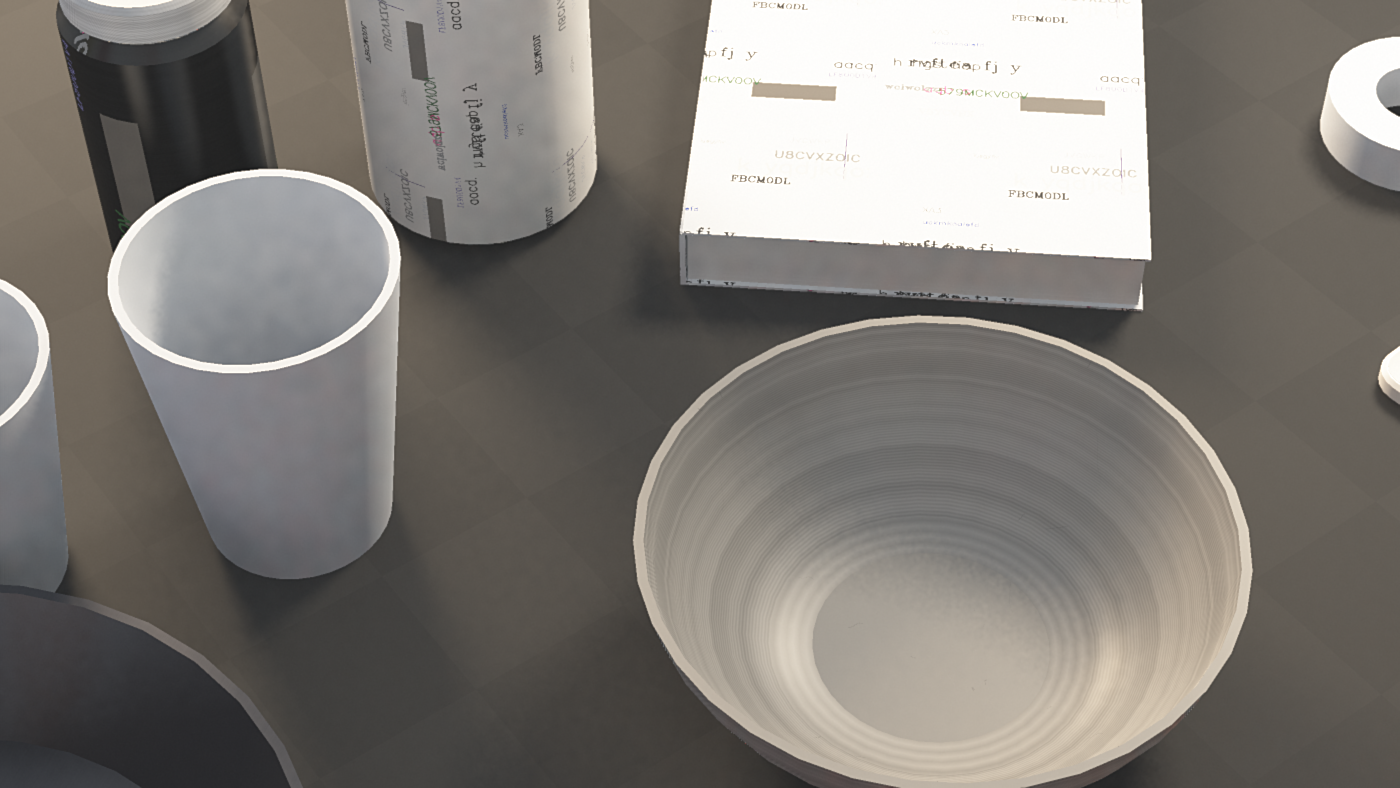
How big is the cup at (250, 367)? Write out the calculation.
True size ≈ 12.7 cm
Edges: (244, 568), (257, 170)
Apparent size = √((257 − 244)² + (568 − 170)²) = 398 px
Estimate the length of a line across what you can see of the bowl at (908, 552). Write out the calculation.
True size ≈ 17.9 cm
Edges: (635, 552), (1250, 552)
Apparent size = 1250 − 635 = 615 px
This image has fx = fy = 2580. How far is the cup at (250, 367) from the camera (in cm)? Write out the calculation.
Distance = focal length × true size / apparent size = 2580 × 12.7 / 398 = 82.3 cm
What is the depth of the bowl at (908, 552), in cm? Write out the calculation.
Distance = focal length × true size / apparent size = 2580 × 17.9 / 615 = 75.1 cm
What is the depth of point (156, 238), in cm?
77.8
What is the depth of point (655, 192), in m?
0.94
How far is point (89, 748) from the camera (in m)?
0.77
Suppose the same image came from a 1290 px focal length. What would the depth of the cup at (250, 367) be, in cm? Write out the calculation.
Distance = focal length × true size / apparent size = 1290 × 12.7 / 398 = 41.2 cm
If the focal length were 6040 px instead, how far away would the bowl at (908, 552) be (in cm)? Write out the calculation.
Distance = focal length × true size / apparent size = 6040 × 17.9 / 615 = 175.8 cm
